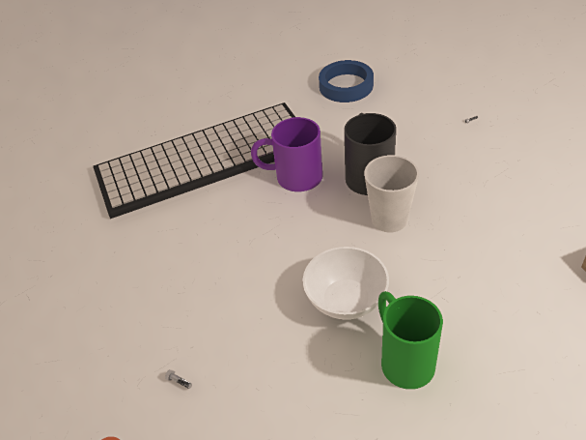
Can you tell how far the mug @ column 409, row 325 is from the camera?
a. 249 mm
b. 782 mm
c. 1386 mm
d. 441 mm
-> b. 782 mm
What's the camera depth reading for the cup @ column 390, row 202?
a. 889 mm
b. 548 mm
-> a. 889 mm
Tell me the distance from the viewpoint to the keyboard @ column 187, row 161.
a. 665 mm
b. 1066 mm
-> b. 1066 mm
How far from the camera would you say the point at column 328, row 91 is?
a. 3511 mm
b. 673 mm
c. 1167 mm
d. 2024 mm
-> c. 1167 mm
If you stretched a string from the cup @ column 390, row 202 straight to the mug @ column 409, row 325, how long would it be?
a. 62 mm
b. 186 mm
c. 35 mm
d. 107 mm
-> b. 186 mm
